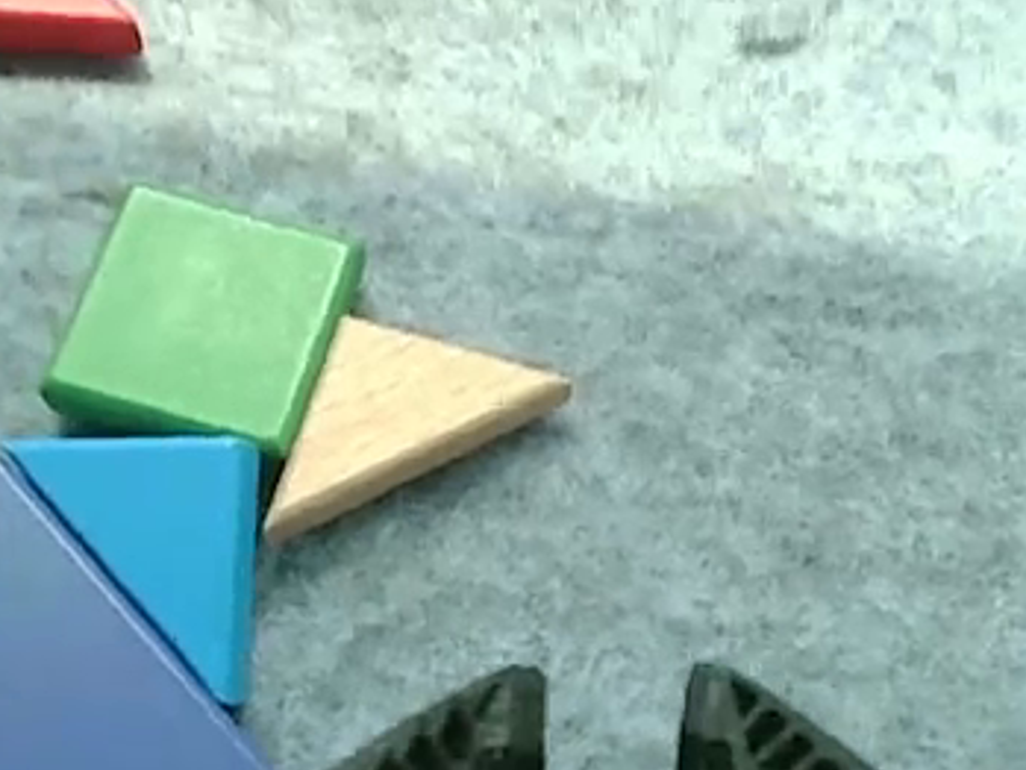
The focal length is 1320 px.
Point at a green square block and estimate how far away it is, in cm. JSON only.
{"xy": [207, 312], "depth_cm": 18.7}
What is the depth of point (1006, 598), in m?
0.202
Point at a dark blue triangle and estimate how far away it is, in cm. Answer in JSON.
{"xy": [72, 718], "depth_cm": 16.4}
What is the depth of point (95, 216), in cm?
20.1
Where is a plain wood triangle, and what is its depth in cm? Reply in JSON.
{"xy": [404, 401], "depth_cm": 18.6}
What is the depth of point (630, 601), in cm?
19.2
